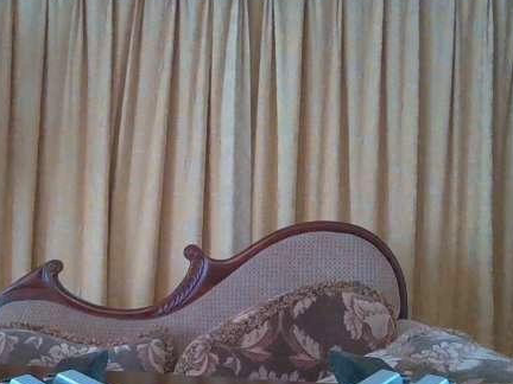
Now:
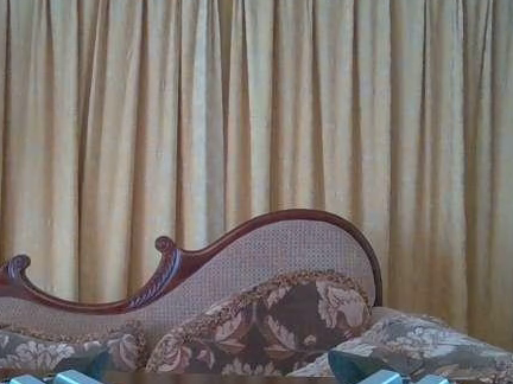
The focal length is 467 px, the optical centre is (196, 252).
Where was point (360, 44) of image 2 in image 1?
[388, 59]
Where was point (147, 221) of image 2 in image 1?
[175, 229]
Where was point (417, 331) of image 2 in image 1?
[442, 344]
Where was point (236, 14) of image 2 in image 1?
[266, 30]
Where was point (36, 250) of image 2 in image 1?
[67, 256]
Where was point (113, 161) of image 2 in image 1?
[143, 171]
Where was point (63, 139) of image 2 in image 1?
[96, 149]
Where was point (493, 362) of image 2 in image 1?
out of view
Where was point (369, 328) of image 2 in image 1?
[394, 341]
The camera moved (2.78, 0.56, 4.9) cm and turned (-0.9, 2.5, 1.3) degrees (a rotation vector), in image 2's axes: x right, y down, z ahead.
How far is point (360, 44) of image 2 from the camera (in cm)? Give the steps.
Match in image 1: (388, 59)
Lens distortion: small
Without the rotation = (388, 59) rotated by (0.9, -2.5, -1.3) degrees = (361, 50)
Parallax in y = 50 - 44 = 6 px, too small to triangulate
Depth by eye ≈ 224.8 cm
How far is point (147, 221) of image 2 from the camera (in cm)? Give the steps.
Match in image 1: (175, 229)
Lens distortion: small
Without the rotation = (175, 229) rotated by (0.9, -2.5, -1.3) degrees = (154, 222)
Parallax in x = 154 - 147 = 7 px, too small to triangulate
Depth by eye ≈ 229.4 cm
